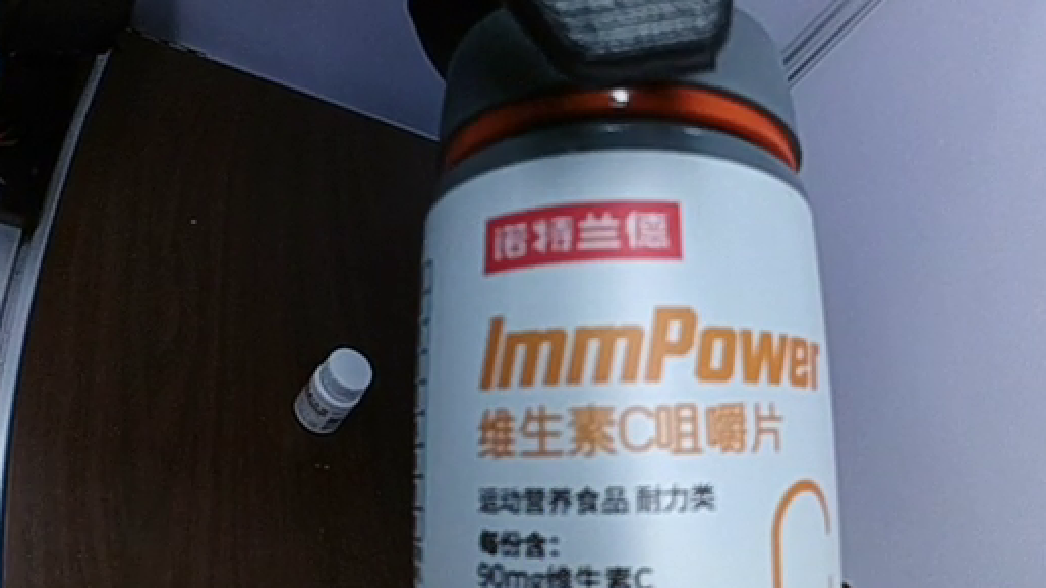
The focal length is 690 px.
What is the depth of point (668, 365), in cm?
6.2
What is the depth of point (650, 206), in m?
0.07
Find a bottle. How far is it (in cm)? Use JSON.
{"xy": [629, 580], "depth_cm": 5.6}
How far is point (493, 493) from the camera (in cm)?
6.1
